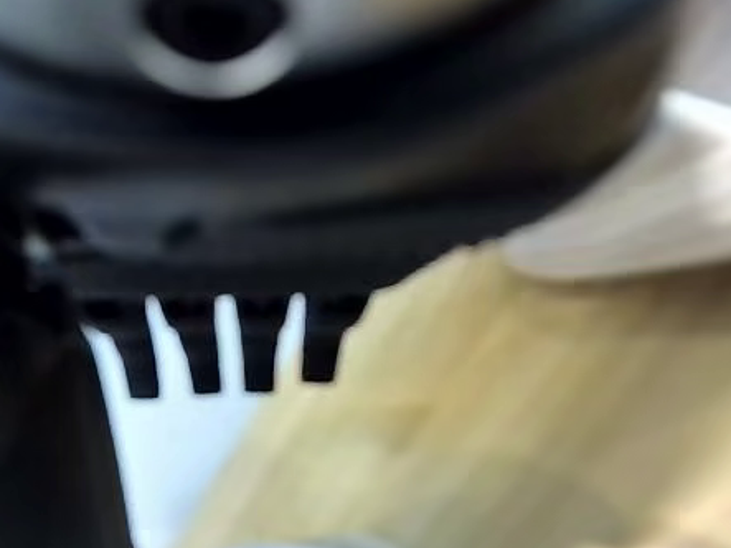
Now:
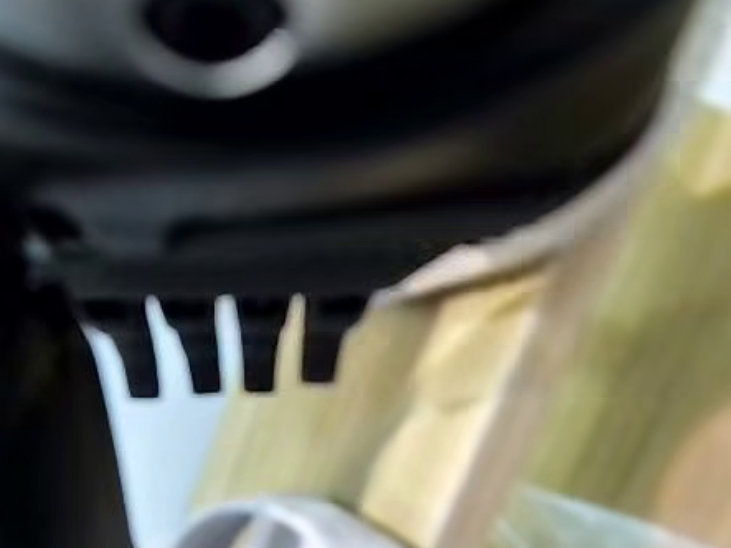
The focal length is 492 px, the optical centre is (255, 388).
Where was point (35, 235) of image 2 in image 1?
on the gripper
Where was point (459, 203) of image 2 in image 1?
on the gripper
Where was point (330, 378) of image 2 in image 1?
on the gripper
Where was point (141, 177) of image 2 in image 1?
on the gripper
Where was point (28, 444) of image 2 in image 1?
on the gripper
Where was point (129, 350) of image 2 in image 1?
on the gripper
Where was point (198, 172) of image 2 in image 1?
on the gripper
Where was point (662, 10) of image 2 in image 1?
on the gripper
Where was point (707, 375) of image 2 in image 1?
out of view
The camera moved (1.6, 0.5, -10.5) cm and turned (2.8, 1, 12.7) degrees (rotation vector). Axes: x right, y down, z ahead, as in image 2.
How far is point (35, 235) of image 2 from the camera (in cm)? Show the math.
Same point in image 1: it moves with the camera, so can't triangulate
Estimated depth ≈ 6.0 cm
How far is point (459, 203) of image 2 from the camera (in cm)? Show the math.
Same point in image 1: it moves with the camera, so can't triangulate
Estimated depth ≈ 5.5 cm
